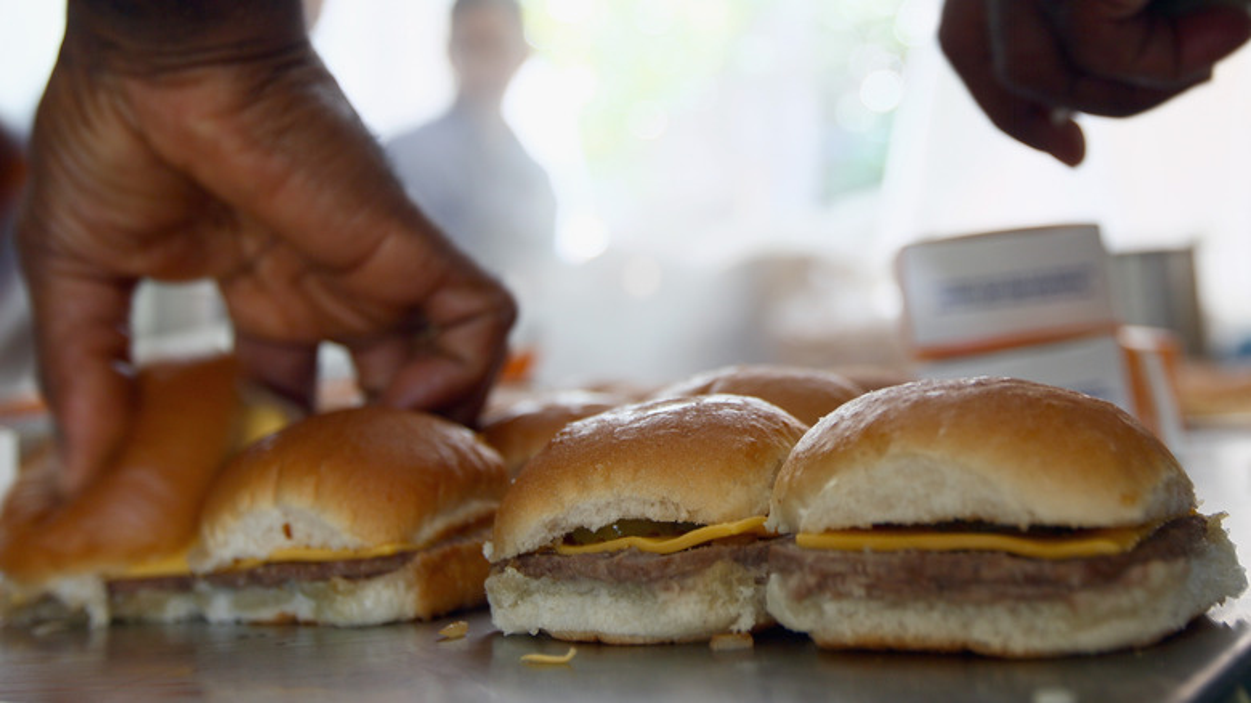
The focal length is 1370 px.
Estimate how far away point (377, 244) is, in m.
0.313
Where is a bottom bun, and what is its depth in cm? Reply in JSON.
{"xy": [1024, 615], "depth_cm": 21.0}
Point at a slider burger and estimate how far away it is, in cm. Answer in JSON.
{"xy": [990, 527], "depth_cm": 22.0}
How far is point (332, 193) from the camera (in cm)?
29.9
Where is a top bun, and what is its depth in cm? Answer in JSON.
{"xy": [977, 461], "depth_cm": 21.2}
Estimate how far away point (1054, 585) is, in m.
0.208
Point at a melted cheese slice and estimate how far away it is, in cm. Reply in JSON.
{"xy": [982, 543], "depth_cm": 21.3}
